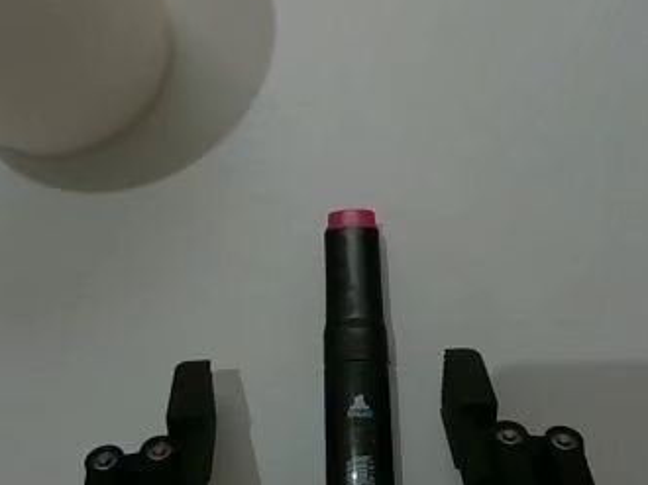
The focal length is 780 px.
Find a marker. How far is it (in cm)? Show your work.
Location: (352, 285)
Endpoints: (324, 379), (393, 377)
Span in pixels = sqrt((393 - 324)^2 + (379 - 377)^2) = 69 px
Actual span: about 1.7 cm
Depth = focal length * actual span / span in pixels = 780 * 1.7 / 69 = 19.2 cm
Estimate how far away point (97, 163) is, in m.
0.222
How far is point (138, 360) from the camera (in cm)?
20.4
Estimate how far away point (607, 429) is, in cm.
19.1
